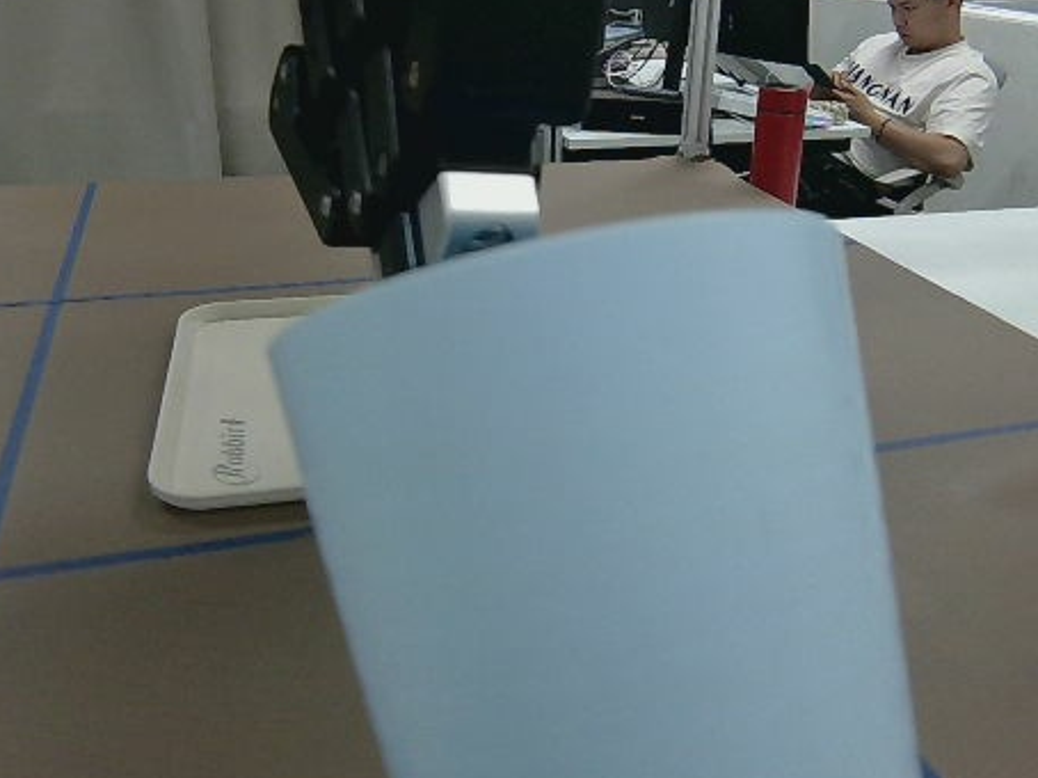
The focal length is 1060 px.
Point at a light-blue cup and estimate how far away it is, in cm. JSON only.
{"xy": [593, 490], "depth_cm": 12.3}
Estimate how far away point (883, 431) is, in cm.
74.3
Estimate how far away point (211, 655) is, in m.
0.499
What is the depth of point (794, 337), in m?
0.134
